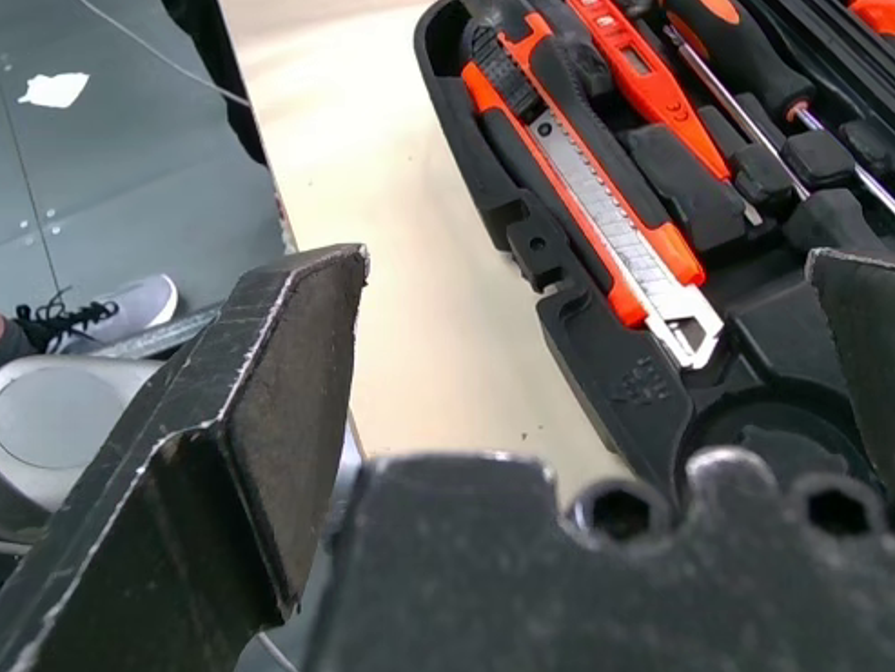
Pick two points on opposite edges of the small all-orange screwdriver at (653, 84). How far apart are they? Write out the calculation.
True size ≈ 1.8 cm
Opposite edges: (629, 103), (670, 72)
Size in the image = √((670 − 629)² + (103 − 72)²) = 51 px
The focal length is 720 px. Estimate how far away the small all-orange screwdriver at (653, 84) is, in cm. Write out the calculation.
Distance = focal length × true size / size in the image = 720 × 1.8 / 51 = 25.4 cm
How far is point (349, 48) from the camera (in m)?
0.30
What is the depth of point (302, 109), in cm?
28.1
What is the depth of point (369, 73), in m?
0.29
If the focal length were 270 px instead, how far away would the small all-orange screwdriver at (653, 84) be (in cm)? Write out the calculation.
Distance = focal length × true size / size in the image = 270 × 1.8 / 51 = 9.5 cm
